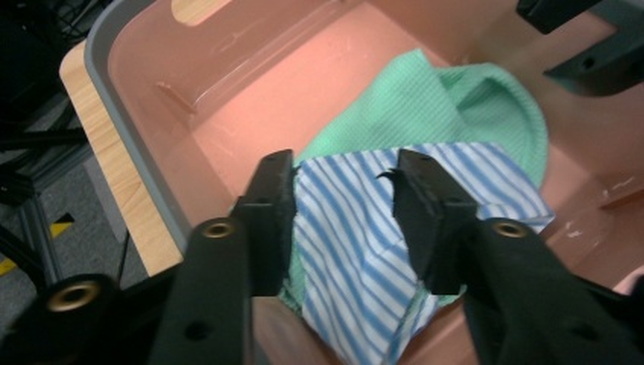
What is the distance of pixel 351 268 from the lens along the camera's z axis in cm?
16.0

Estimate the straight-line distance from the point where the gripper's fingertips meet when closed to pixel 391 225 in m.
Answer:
0.071

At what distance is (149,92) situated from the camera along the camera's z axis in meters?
0.217

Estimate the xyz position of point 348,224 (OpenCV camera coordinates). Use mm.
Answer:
(13, 21, 168)

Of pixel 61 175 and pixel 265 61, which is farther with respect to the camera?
pixel 61 175

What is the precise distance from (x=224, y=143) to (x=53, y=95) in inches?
55.16

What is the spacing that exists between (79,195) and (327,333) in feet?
3.907

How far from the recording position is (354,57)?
0.801 feet

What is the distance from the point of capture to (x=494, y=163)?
0.175 m

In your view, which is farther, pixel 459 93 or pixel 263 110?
pixel 263 110

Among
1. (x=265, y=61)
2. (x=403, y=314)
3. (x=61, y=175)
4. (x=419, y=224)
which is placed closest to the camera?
(x=419, y=224)

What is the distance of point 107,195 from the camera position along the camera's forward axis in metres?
1.027

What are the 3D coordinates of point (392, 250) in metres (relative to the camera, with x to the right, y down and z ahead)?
(0.035, 0.033, 0.163)

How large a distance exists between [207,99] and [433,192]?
0.221 m

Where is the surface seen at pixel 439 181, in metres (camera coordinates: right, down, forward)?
(0.032, 0.000, 0.089)

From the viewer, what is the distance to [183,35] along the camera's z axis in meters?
0.220

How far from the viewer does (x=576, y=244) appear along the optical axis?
0.175 metres

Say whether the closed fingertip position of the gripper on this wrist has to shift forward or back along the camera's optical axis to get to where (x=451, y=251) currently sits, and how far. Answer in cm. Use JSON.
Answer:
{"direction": "back", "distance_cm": 3.1}

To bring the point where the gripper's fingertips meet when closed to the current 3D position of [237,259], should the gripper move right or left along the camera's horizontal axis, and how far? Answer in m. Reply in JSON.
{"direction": "left", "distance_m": 0.027}

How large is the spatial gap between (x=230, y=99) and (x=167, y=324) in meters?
0.225

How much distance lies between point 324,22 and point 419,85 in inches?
4.52

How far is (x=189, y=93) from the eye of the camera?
9.84 inches

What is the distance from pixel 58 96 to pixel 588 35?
1591mm

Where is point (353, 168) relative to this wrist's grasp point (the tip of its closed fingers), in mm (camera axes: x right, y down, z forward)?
(7, -10, 73)

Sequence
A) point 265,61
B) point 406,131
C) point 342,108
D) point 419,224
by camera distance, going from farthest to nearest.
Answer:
1. point 265,61
2. point 342,108
3. point 406,131
4. point 419,224

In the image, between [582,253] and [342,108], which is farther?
[342,108]

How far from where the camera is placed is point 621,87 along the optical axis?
0.316ft
